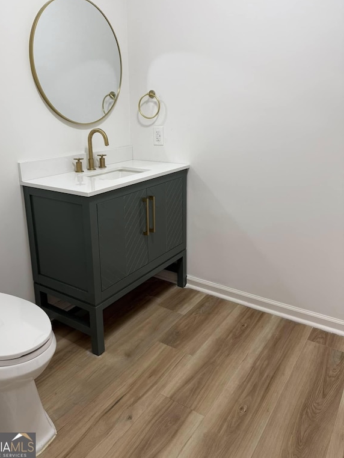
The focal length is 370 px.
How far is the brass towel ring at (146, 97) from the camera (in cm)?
237.3
